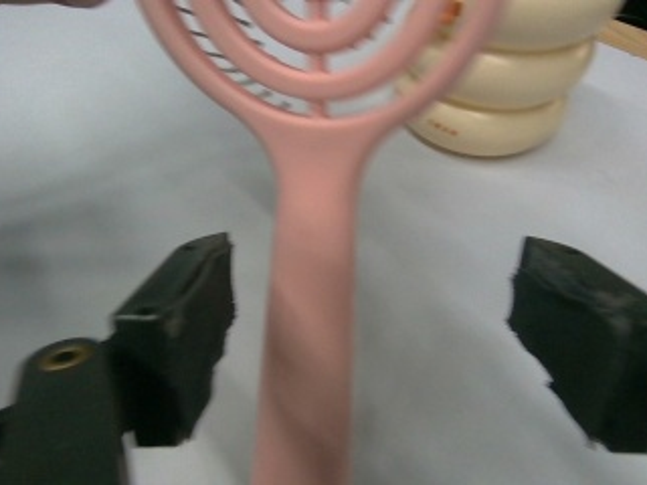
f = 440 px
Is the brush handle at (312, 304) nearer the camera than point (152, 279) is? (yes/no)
no
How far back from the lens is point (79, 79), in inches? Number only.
12.4
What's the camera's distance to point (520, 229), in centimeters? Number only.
22.3
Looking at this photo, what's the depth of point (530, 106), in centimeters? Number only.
22.8
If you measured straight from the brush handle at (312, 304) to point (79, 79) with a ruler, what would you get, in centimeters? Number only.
29.5
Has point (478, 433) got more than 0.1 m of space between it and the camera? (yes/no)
yes
